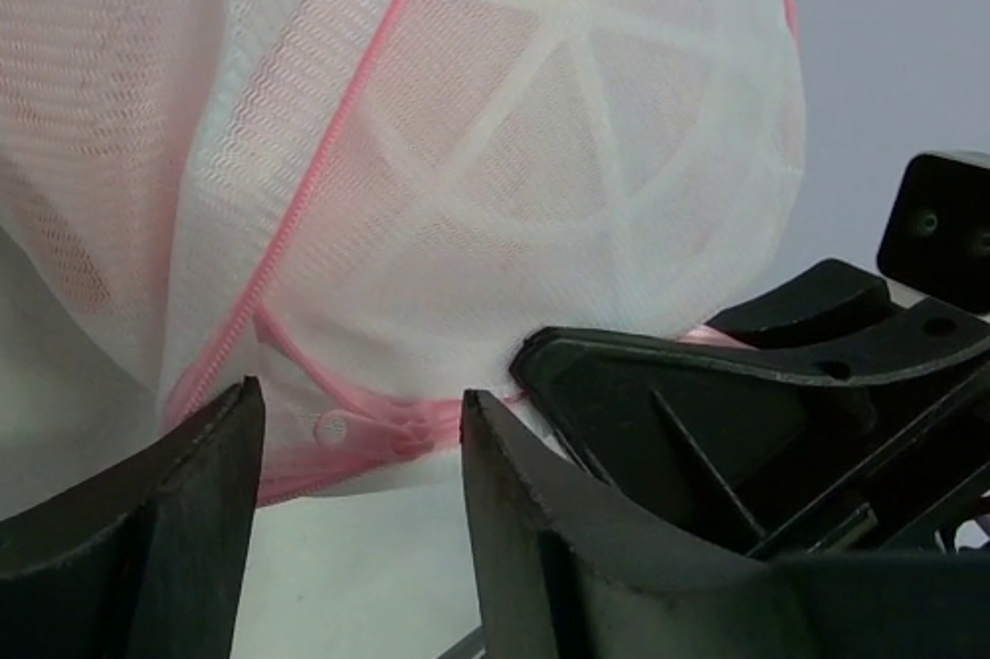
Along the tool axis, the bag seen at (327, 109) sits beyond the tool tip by 26 millimeters.
